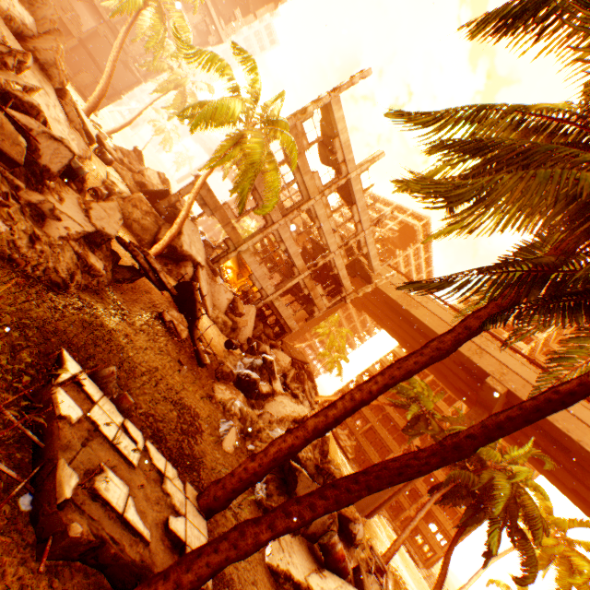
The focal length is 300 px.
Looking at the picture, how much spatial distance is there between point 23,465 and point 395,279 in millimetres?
37289

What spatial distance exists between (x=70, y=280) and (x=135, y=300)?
2523 millimetres

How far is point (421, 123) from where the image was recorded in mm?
6152

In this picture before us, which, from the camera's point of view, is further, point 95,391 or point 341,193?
point 341,193

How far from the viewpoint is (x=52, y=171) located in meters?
7.40

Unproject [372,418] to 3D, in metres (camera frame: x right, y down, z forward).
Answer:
(11.68, 18.59, 44.22)

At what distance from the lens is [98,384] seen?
536 cm

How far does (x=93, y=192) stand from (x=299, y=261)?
526 inches

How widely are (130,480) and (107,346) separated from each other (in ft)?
12.1

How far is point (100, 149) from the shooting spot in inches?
585

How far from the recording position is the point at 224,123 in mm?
10711

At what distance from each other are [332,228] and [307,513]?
20.8m

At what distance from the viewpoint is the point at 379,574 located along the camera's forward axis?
468 inches

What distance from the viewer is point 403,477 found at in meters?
2.86

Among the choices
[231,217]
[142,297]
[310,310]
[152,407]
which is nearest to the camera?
[152,407]

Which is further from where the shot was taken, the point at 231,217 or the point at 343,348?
the point at 343,348

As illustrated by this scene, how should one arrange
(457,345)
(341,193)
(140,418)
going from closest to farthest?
1. (457,345)
2. (140,418)
3. (341,193)

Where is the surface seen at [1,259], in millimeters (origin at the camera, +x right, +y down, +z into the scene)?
(-5610, -678, 5637)

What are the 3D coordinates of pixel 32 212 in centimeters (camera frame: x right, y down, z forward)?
(-594, -187, 668)

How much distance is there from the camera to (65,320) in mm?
6355

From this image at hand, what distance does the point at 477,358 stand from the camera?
91.1ft

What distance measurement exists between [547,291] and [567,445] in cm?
2870

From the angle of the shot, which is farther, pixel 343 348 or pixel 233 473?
pixel 343 348
